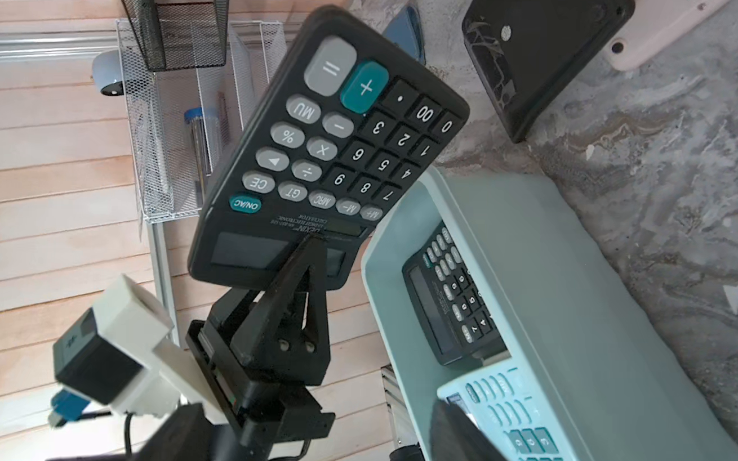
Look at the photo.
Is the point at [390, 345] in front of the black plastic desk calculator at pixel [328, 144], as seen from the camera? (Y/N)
N
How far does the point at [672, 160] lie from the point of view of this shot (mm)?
Roughly 301 millimetres from the viewpoint.
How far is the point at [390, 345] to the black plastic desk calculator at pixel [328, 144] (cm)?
The distance is about 31.8 centimetres.
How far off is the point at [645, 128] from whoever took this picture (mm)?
311 millimetres from the camera.
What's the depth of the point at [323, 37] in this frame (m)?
Close to 0.150 metres.
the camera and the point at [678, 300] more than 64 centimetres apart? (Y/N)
N
